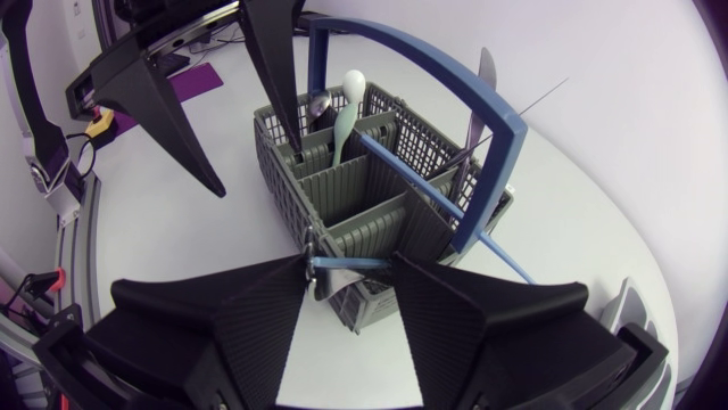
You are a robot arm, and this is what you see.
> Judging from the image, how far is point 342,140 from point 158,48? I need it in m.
0.176 m
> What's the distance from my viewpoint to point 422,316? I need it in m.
0.084 m
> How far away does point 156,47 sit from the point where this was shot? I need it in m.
0.083 m
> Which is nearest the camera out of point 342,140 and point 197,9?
Point 197,9
